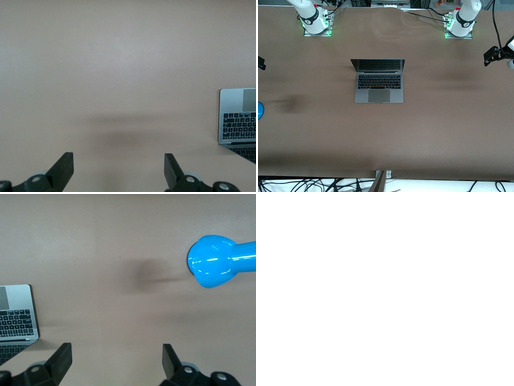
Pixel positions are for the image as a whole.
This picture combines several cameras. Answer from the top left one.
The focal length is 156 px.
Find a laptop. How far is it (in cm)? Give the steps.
Pixel: (236, 104)
Edges: (236, 88), (236, 153)
Span in the image = 153 - 88 = 65 px
Actual span: about 22.8 cm
Depth = focal length * actual span / span in the image = 156 * 22.8 / 65 = 54.7 cm
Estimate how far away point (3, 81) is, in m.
0.568
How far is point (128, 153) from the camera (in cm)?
59.7
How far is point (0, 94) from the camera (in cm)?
57.4
